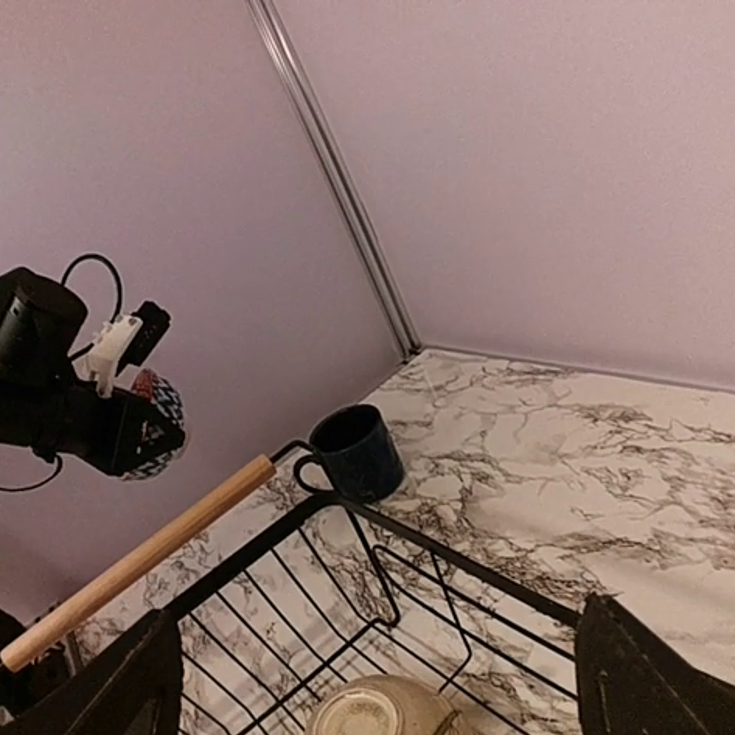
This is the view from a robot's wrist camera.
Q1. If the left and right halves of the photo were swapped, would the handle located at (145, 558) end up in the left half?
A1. no

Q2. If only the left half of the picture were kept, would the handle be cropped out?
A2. no

